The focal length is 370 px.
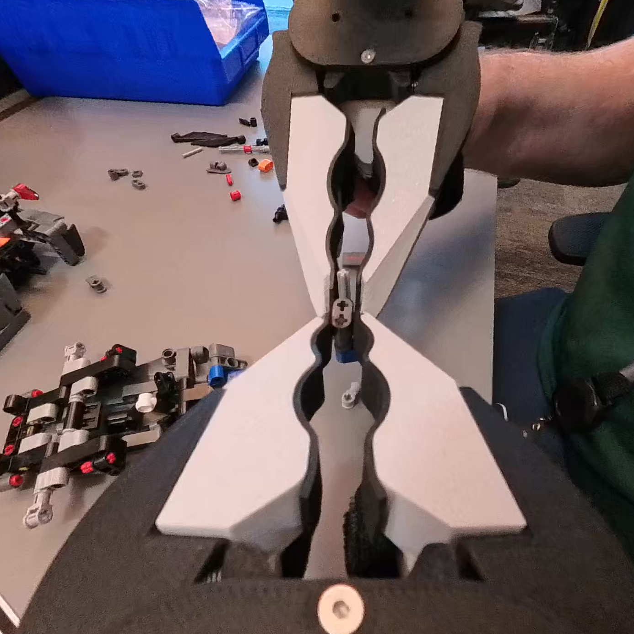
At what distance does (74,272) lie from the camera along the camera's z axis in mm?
308

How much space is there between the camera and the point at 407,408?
0.279 feet

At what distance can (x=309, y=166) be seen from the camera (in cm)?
16.4

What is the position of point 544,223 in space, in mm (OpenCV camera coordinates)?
(958, -388, 1518)

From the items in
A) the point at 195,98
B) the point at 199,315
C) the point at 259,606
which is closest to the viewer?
the point at 259,606

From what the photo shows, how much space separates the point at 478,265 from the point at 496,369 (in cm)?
9.0

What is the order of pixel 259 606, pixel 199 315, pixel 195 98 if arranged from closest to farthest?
1. pixel 259 606
2. pixel 199 315
3. pixel 195 98

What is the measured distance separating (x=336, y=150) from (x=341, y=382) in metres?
0.127

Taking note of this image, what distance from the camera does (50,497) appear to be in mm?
190

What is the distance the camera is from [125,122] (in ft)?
1.597

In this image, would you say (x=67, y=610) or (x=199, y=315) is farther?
(x=199, y=315)

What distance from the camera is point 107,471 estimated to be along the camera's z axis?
0.177m

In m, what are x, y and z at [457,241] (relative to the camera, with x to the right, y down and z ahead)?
(0.121, -0.062, 0.311)

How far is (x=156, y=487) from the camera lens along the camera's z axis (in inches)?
2.73

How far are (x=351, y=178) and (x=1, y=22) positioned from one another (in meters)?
0.549

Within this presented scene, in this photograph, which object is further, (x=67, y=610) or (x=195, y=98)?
(x=195, y=98)

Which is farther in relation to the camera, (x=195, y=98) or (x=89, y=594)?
(x=195, y=98)

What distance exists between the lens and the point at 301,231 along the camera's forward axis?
0.527ft

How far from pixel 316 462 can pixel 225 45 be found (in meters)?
0.626

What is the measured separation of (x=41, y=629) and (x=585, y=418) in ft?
0.761

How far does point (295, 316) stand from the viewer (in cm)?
26.5

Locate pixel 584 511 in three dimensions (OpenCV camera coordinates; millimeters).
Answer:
(48, 34, 59)

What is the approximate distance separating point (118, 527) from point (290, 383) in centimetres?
4.7
